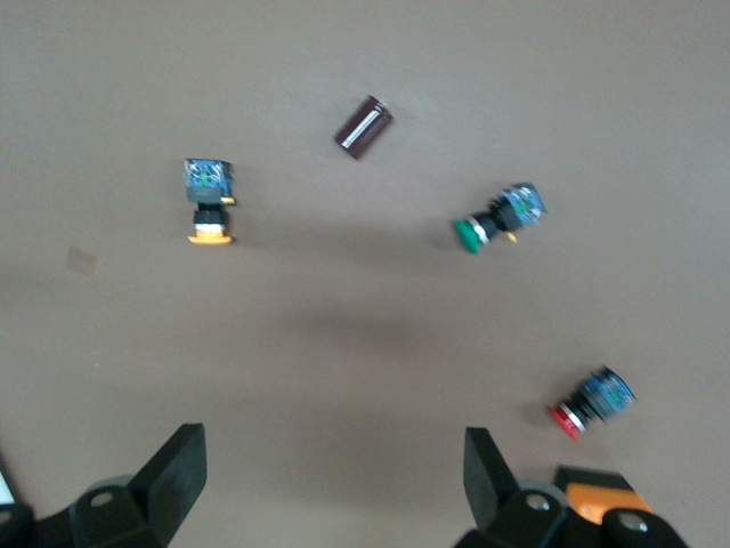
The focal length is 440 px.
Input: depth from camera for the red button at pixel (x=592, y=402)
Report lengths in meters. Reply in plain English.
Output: From the viewpoint of this photo, the red button at pixel (x=592, y=402) is 0.449 meters away.
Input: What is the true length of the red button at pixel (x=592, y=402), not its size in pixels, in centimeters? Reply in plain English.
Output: The overall length of the red button at pixel (x=592, y=402) works out to 7.8 centimeters.
